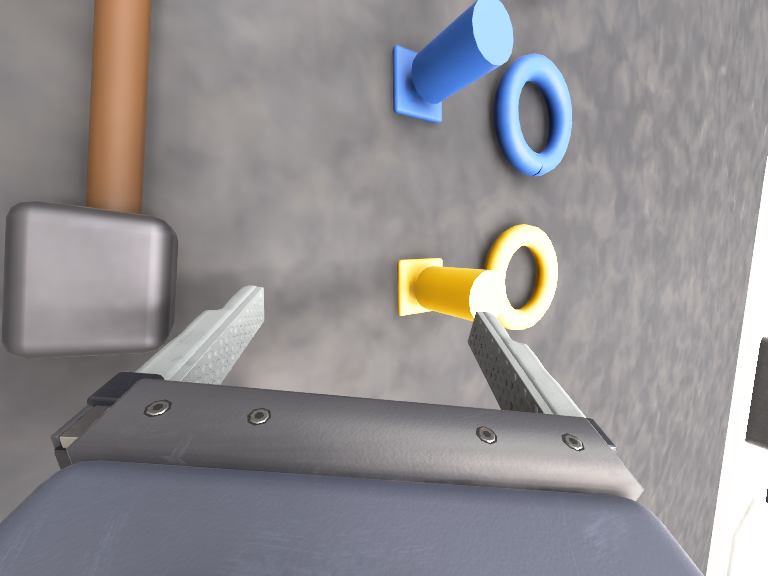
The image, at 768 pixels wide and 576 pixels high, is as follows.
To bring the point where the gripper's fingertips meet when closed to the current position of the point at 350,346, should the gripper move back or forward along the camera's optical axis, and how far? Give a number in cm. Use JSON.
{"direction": "forward", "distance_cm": 7.4}

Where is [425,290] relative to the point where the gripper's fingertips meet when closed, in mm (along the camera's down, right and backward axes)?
(-13, 38, -66)

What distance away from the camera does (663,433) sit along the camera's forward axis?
2.134ft

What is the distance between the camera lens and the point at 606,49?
37.8 cm

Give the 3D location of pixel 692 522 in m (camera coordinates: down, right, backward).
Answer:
(0.668, 0.879, -0.868)

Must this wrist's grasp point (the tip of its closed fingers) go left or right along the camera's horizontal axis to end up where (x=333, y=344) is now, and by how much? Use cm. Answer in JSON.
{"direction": "left", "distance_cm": 3.1}

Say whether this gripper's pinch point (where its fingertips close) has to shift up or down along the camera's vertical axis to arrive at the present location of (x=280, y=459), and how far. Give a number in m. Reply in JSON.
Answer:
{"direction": "down", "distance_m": 0.017}

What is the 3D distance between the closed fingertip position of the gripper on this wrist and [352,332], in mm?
78

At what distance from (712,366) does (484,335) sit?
105.6cm

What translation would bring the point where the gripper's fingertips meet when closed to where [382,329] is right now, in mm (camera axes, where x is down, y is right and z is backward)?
(19, 6, -87)

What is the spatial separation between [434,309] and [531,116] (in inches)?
9.56

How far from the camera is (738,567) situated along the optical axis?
162.7 cm

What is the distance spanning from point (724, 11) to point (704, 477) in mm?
1151

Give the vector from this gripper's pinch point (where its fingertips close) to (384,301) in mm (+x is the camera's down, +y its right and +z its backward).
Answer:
(-4, 8, -86)

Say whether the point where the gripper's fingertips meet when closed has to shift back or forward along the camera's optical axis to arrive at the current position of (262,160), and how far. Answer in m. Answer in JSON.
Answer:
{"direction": "forward", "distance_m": 0.027}

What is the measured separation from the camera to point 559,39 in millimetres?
328

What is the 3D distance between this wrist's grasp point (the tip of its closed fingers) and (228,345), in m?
0.070

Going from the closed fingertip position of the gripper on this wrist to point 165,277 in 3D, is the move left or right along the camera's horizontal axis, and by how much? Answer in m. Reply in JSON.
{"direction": "left", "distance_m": 0.087}

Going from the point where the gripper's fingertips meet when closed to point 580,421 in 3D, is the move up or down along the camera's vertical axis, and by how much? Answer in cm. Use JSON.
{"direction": "down", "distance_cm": 1.9}

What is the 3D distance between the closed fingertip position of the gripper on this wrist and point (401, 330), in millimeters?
102
